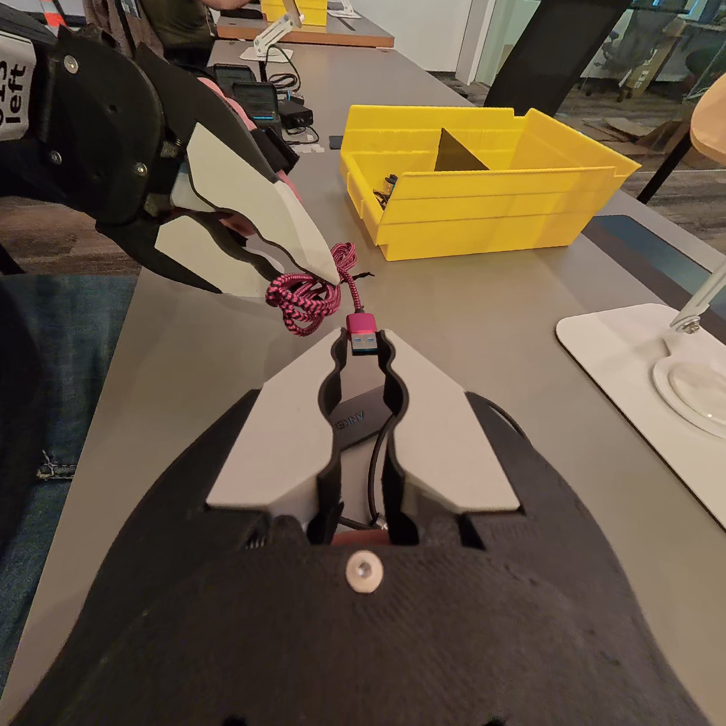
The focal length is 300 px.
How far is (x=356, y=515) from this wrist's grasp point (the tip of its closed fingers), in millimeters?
120

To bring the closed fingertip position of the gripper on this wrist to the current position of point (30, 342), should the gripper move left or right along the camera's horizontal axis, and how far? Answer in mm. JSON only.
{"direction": "left", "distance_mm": 274}

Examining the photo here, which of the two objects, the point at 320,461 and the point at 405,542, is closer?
the point at 320,461

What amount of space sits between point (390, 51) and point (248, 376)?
175.9 cm

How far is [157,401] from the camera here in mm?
234

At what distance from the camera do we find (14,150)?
5.85 inches

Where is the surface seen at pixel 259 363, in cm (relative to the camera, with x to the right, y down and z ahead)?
(-8.9, 0.0, 26.2)

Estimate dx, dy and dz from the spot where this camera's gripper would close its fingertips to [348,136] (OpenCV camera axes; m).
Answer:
(-0.021, -0.297, 0.266)

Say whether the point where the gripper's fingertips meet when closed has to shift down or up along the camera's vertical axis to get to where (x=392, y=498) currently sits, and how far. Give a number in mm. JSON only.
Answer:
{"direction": "down", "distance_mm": 103}

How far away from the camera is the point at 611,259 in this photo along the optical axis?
406 mm

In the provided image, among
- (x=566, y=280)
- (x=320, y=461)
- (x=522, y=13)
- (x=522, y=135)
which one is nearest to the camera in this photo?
(x=320, y=461)

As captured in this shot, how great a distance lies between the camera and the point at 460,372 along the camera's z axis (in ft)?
0.891

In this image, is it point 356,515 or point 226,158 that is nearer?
point 226,158

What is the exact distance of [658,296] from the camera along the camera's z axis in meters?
0.361

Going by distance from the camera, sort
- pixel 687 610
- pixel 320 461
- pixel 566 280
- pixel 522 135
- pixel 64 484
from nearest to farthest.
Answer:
pixel 320 461 < pixel 687 610 < pixel 64 484 < pixel 566 280 < pixel 522 135

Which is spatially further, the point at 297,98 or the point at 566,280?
the point at 297,98

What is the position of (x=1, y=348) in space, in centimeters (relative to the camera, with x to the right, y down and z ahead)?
(-27.9, -1.2, 23.6)

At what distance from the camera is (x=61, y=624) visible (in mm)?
154

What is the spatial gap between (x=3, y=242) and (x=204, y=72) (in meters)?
1.597

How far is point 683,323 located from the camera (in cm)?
29.4

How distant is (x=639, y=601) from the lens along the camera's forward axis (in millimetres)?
177

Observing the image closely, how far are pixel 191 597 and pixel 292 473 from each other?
0.090 feet

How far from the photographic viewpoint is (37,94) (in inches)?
5.27

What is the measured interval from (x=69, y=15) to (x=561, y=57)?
139.05 inches

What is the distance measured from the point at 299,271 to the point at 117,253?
5.257ft

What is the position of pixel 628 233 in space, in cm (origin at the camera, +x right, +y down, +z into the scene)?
(39.3, -19.2, 45.1)

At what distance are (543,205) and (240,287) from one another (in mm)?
354
